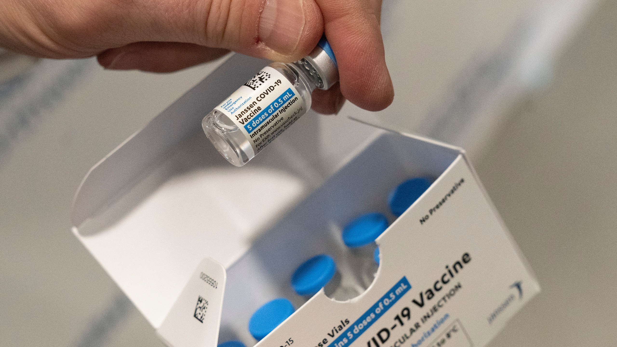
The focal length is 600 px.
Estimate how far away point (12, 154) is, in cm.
21.2
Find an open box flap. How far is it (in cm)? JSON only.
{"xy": [213, 195], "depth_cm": 17.7}
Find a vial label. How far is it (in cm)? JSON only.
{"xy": [264, 107], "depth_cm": 14.0}
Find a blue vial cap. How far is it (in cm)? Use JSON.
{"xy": [364, 230], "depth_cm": 17.3}
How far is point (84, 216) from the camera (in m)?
0.168
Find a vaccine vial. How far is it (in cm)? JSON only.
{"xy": [269, 104], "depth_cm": 14.1}
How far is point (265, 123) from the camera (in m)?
0.141
